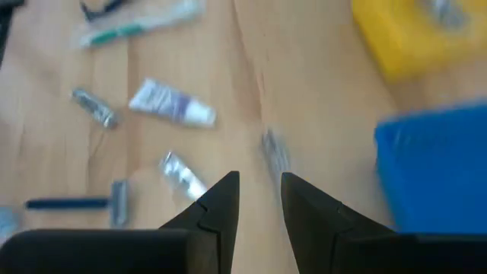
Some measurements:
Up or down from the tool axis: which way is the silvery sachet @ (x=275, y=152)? down
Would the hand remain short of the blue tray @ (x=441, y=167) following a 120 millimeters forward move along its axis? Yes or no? no
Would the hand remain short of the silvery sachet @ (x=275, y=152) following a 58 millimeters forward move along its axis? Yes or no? yes
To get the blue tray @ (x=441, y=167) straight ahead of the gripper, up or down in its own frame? down
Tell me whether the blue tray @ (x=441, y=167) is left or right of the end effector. right
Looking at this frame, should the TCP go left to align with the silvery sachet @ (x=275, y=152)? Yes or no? no
